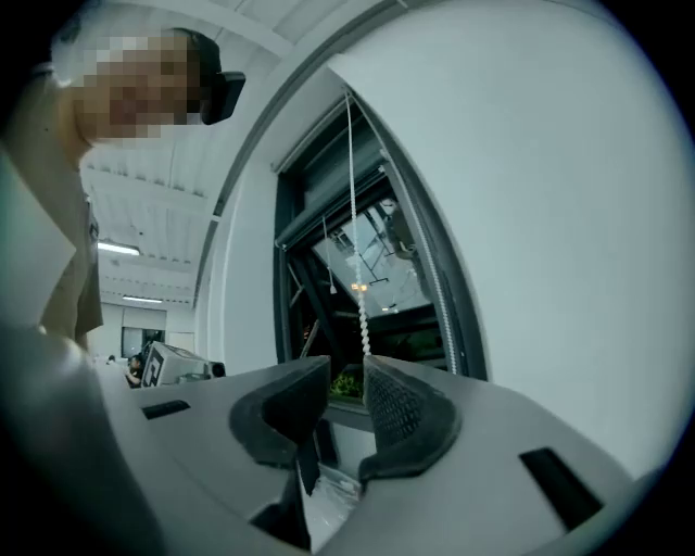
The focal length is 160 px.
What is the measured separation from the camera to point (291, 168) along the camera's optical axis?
111.2 centimetres

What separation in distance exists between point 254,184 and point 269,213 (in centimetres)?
24.1

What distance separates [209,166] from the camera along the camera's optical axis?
1113mm

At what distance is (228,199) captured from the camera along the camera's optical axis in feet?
4.48

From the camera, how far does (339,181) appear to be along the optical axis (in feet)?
2.00

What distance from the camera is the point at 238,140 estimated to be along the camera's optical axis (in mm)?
895

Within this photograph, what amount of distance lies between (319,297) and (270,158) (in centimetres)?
108.3

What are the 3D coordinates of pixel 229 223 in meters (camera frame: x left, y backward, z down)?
(1.267, -1.547, -0.581)

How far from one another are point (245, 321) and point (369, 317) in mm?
867

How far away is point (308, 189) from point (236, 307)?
1075mm

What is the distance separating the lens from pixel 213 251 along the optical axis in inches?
78.18

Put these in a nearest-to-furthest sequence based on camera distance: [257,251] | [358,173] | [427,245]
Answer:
[427,245], [358,173], [257,251]

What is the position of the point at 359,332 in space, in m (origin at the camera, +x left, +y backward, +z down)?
(-0.108, -1.167, 0.417)

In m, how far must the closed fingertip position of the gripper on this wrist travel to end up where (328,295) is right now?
0.95

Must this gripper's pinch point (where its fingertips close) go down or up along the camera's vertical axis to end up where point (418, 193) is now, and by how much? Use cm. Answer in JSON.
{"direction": "up", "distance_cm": 26.5}

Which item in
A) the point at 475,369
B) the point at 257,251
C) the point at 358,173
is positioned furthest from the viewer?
the point at 257,251

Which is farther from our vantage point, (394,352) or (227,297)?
(394,352)

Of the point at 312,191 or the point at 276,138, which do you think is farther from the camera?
the point at 312,191

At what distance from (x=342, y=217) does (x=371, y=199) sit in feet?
0.50

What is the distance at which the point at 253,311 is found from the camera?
0.70 m

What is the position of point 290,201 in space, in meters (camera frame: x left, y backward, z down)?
(0.404, -1.123, -0.552)

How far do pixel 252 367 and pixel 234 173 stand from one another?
1.60 meters

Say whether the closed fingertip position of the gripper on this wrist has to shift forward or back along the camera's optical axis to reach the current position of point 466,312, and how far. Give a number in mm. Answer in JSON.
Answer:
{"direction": "forward", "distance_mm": 173}

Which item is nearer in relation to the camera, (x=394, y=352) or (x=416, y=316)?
(x=394, y=352)

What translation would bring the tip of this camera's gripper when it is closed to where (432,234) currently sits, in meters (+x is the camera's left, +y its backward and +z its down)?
(-0.209, -0.241, -0.150)

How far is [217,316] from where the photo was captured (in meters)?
1.24

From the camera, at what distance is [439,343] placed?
0.75m
